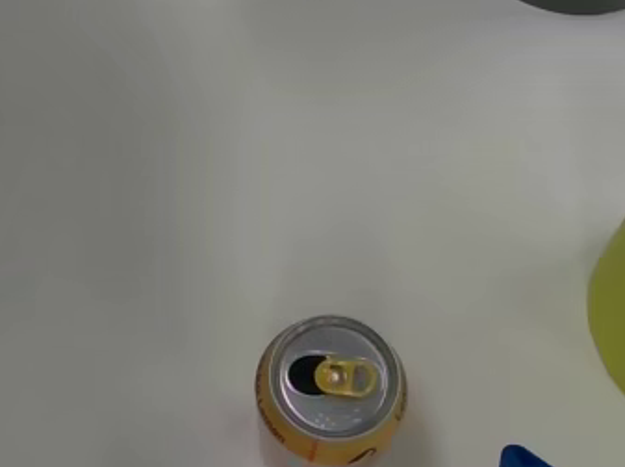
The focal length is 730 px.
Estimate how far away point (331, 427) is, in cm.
29.5
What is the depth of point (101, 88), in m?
0.529
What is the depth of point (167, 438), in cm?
41.3
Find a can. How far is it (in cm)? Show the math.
Pixel: (325, 403)
Endpoints: (258, 406), (405, 406)
Apparent size = 405 - 258 = 147 px
Real size: about 6.1 cm
Distance from the camera = focal length * real size / apparent size = 730 * 6.1 / 147 = 30.3 cm
